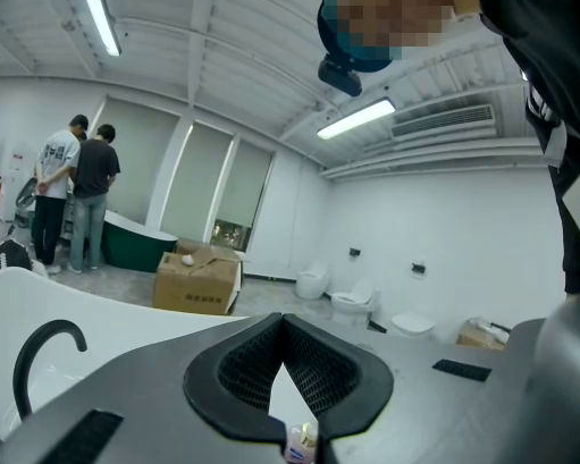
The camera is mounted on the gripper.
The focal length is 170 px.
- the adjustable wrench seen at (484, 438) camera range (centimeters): Not found.
- distance camera to point (268, 160) (centimeters): 320
- est. distance point (266, 259) to point (200, 253) (centimeters): 169
- closer one (point (377, 170), the cardboard box seen at (198, 281)): cardboard box seen at (198, 281)
